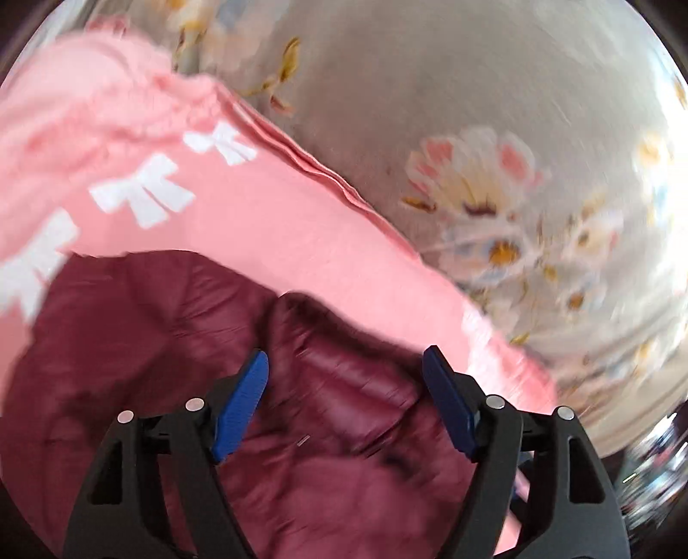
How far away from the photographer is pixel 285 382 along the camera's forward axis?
197 mm

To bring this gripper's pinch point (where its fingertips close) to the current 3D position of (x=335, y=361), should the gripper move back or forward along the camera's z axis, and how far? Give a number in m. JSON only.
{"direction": "forward", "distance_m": 0.101}

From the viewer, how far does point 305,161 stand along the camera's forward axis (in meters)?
0.378

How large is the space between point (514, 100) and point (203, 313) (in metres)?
0.399

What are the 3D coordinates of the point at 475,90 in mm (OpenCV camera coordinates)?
(159, -226, 229)

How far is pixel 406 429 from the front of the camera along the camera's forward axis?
0.750 feet

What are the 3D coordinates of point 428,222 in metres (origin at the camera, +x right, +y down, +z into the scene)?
(0.139, -0.093, 0.412)

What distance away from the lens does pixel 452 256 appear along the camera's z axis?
465mm

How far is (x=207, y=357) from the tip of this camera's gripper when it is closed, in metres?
0.103

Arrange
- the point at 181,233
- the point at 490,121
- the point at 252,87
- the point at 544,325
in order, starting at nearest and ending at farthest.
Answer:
1. the point at 181,233
2. the point at 490,121
3. the point at 252,87
4. the point at 544,325

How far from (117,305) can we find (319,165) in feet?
1.096

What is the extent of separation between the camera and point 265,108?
33.0 centimetres

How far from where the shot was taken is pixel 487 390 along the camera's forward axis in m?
0.426

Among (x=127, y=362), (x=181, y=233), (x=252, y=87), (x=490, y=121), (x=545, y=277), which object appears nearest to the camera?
(x=127, y=362)

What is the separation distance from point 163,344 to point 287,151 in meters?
0.319

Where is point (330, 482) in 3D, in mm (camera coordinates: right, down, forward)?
(-11, 157, 159)

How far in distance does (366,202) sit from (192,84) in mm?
352

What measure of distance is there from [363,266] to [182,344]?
24.9cm

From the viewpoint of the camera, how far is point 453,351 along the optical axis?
0.412 m

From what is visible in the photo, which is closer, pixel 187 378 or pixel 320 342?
pixel 187 378

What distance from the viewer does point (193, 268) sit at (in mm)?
187

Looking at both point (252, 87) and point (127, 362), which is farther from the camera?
point (252, 87)

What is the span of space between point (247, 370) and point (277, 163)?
34.1 centimetres

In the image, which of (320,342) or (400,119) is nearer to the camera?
(320,342)

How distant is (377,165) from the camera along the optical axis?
358 millimetres

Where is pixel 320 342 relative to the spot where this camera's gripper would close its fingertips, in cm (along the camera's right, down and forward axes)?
(-2.0, 2.1, 9.9)

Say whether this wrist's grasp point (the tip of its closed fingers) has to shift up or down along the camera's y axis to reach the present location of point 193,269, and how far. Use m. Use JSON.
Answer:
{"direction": "up", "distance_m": 0.042}
